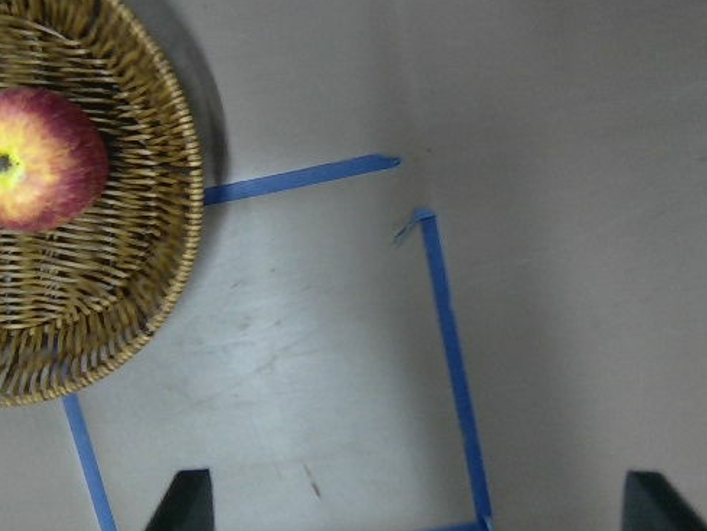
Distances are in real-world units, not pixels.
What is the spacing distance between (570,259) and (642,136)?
0.260 ft

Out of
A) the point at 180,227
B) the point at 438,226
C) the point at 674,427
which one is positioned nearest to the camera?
the point at 180,227

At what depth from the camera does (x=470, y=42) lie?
1.205ft

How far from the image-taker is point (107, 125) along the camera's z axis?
0.365 metres

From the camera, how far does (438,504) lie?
16.92 inches

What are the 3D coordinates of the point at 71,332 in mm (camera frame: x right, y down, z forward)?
(-163, 38, 390)

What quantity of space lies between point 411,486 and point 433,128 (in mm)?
223

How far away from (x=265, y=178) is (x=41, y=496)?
253mm

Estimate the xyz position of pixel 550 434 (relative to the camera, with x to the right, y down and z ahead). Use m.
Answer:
(0.122, 0.105, 0.418)

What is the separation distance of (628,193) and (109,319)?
0.305 m

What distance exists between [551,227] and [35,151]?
0.275 metres

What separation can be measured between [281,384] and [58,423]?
0.142 metres

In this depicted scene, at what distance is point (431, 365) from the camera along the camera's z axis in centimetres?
41.0

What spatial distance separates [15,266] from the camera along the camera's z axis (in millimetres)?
385

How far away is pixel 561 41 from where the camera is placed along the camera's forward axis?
367 mm

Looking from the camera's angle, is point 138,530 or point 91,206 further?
point 138,530

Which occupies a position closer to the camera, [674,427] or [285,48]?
[285,48]

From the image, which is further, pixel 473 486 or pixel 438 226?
pixel 473 486

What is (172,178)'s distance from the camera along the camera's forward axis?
36.1cm

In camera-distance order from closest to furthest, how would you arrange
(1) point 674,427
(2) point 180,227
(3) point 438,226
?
(2) point 180,227, (3) point 438,226, (1) point 674,427

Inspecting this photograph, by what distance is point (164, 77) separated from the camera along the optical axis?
331 millimetres

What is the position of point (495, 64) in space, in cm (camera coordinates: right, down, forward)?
(7.8, -11.0, 37.0)

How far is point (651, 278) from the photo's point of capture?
1.300 feet
